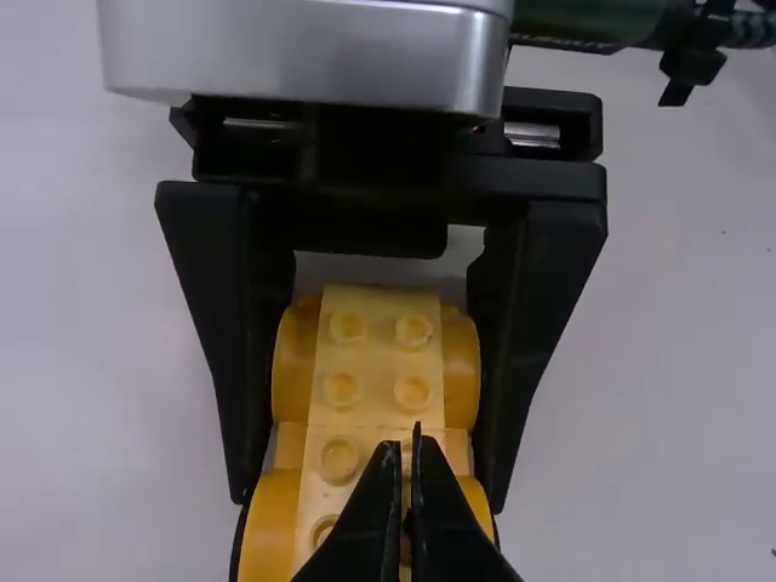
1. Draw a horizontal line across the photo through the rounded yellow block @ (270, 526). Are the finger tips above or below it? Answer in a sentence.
In the photo, the finger tips are above the rounded yellow block @ (270, 526).
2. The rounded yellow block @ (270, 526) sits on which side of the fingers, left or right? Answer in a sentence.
The lateral correction needed for the rounded yellow block @ (270, 526) is to the left.
